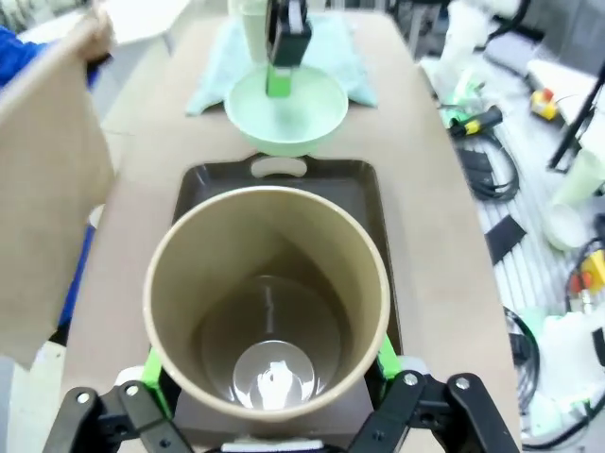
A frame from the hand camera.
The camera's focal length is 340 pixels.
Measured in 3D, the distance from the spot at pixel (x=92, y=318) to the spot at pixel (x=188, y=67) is 59.7 centimeters.
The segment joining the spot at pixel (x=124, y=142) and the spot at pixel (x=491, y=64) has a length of 194.7 centimeters.
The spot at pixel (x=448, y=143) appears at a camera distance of 55.5 centimeters.
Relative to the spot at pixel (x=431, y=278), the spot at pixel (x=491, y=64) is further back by 39.0 centimeters.
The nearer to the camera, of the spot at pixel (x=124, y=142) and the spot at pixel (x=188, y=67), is the spot at pixel (x=188, y=67).
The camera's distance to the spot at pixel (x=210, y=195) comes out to 50.5 centimeters.
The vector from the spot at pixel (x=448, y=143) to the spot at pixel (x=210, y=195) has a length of 41.7 centimeters.
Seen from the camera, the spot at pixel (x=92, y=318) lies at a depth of 40.5 centimeters.
